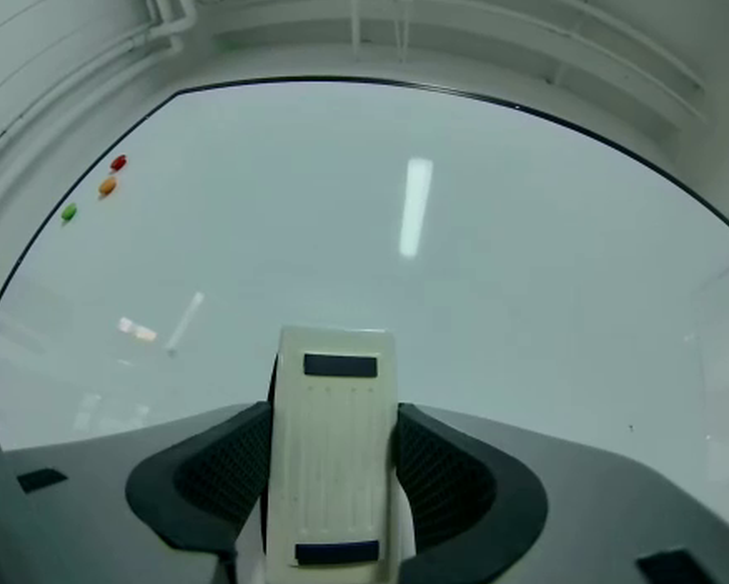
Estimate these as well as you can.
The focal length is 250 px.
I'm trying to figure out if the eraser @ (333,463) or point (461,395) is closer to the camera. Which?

the eraser @ (333,463)

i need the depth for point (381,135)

9.0 inches

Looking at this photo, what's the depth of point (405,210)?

7.2 inches

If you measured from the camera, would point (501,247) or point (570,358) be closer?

point (570,358)

